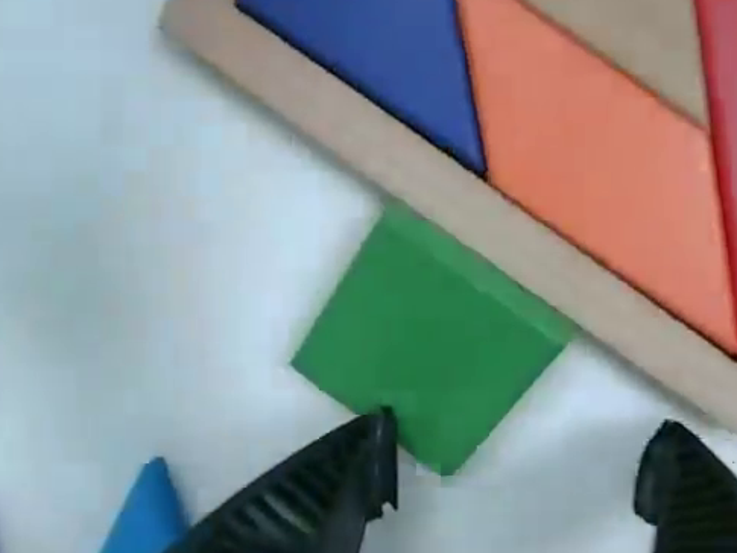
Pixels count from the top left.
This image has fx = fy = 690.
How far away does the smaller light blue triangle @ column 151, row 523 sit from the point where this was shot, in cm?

13.2 cm

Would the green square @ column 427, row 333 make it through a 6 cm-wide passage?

Yes

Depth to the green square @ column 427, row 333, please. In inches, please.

4.8 in

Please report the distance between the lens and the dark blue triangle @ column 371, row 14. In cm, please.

11.0 cm

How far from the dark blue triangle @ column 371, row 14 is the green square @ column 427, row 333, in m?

0.053 m

